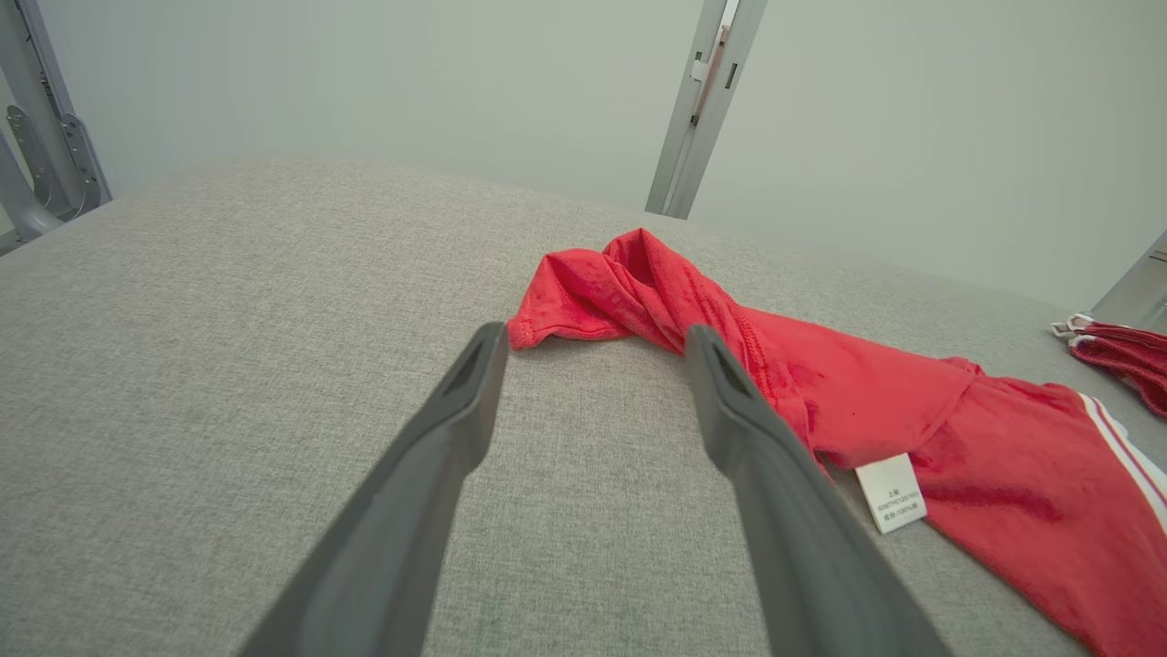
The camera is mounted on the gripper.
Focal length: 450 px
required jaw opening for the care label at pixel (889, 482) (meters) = 0.026
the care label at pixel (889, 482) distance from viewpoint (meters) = 0.208
